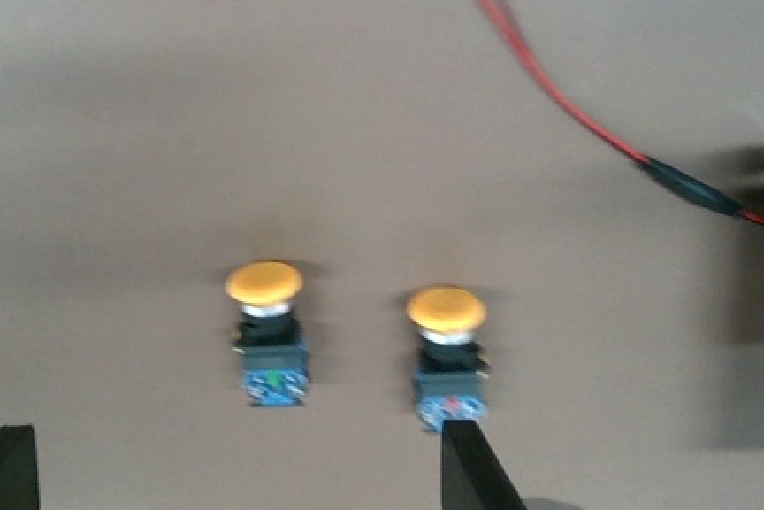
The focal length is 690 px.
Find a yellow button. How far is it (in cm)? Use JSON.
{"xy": [264, 284], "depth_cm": 37.1}
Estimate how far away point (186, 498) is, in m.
0.45
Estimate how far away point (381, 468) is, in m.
0.43
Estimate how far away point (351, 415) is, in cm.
41.8
